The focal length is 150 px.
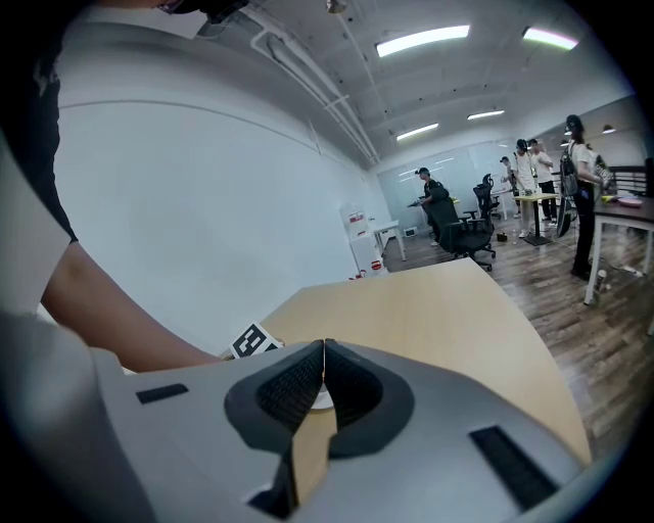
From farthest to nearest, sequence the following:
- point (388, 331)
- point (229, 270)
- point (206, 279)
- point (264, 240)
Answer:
point (264, 240) → point (229, 270) → point (206, 279) → point (388, 331)

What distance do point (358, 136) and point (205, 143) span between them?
2873 mm

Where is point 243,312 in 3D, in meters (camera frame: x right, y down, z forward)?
(-0.395, 0.232, 0.659)

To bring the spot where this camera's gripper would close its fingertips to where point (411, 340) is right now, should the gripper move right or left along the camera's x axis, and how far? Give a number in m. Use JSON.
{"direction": "right", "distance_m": 0.210}

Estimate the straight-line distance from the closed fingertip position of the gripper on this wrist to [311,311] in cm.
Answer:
59.1

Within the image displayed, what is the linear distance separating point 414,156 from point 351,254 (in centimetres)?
416.8

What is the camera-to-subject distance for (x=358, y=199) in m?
2.76

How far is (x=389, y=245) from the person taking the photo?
4.23 meters

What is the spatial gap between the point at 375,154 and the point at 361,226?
3.08 meters

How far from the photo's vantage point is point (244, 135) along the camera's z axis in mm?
806

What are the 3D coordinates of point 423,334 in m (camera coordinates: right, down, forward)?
(0.237, 0.176, 0.324)

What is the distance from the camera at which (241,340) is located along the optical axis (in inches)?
8.73

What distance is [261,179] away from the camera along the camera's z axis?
89.5 cm

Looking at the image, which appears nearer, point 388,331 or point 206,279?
point 388,331

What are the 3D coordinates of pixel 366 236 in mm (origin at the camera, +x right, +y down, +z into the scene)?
(474, -324, 1829)

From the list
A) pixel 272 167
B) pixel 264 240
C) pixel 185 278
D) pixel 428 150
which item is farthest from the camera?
pixel 428 150

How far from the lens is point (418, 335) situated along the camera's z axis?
0.33 metres

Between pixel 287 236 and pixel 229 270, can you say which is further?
pixel 287 236

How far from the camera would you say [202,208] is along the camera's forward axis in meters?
0.57

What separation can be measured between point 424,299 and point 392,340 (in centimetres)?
20.4

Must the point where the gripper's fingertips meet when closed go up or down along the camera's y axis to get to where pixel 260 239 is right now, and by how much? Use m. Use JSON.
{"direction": "up", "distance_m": 0.186}

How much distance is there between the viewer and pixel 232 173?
2.353ft

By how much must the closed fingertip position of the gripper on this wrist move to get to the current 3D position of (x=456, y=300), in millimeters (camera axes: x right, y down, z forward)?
(394, 61, 271)

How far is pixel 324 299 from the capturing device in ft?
2.44

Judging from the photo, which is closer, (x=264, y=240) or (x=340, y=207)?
(x=264, y=240)

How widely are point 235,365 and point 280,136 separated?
1666 mm

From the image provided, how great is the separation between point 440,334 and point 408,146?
5.32m
